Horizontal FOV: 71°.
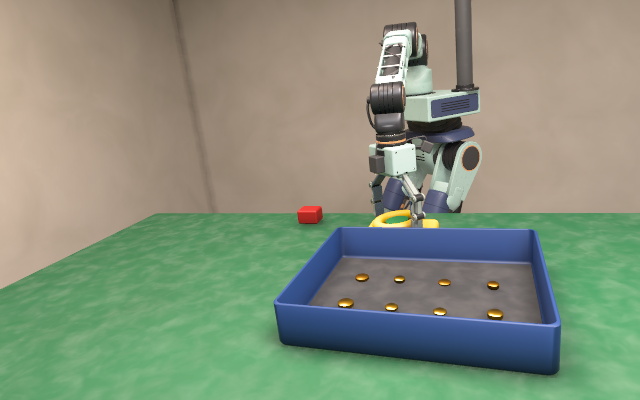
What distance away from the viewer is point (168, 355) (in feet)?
2.357

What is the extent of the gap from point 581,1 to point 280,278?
223.1 centimetres

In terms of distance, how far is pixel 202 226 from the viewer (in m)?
1.355

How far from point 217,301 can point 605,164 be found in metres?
2.364

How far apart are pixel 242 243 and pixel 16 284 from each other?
0.547 m

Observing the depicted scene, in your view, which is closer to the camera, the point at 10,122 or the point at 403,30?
the point at 403,30

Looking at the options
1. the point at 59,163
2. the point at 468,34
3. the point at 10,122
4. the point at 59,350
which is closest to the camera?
the point at 59,350

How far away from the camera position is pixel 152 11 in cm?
281.9

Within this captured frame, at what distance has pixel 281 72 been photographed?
2.889 m

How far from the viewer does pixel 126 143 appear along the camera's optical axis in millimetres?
2606

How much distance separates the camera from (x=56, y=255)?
7.149ft

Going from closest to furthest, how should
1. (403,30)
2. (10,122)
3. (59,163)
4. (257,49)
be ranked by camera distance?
(403,30), (10,122), (59,163), (257,49)

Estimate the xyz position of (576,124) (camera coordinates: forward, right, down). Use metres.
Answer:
(2.411, 1.383, -0.407)

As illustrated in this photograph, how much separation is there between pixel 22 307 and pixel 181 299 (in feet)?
1.180

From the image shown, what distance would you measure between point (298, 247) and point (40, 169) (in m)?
1.636

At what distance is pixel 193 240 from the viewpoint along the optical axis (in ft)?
4.072

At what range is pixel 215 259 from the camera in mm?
1088

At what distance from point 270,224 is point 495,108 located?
1.770m

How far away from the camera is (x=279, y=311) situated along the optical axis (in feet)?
2.254

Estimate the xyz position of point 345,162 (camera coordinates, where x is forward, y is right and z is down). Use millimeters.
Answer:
(2925, 167, -245)

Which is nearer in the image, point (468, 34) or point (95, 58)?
point (468, 34)

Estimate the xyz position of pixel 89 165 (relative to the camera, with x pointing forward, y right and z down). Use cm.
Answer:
(236.4, -121.8, -18.2)
